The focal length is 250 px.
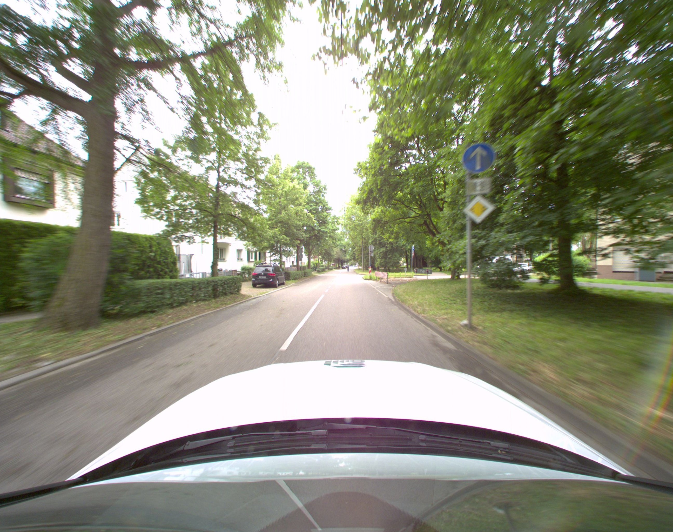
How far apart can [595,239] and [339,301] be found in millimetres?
11091

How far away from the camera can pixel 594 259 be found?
214 inches

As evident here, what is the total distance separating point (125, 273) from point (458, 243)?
922 cm

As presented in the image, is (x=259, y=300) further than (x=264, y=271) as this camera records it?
No

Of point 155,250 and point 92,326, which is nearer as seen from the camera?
point 92,326

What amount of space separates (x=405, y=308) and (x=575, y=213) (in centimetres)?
501

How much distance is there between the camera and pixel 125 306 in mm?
6475

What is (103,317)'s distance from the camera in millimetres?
5440

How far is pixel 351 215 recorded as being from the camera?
4988 centimetres

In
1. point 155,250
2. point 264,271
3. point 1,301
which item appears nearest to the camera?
point 1,301

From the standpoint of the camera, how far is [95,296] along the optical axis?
5.15 metres

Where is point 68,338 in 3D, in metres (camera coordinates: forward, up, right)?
(4.58, -1.33, -4.97)

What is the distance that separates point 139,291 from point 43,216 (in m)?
11.6

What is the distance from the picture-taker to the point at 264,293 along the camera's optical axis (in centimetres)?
1430

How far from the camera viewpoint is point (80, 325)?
491 cm

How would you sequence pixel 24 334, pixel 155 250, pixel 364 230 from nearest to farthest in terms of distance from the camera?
pixel 24 334, pixel 155 250, pixel 364 230

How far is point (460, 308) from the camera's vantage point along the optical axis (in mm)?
7078

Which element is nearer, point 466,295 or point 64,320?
point 64,320

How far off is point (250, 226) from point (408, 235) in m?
14.0

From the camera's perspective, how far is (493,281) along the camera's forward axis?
12.0m

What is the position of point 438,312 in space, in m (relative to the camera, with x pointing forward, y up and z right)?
(6.88, -1.29, 2.67)

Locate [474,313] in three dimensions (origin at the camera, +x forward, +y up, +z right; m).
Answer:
(6.38, -1.22, 3.38)

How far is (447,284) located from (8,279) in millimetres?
17251
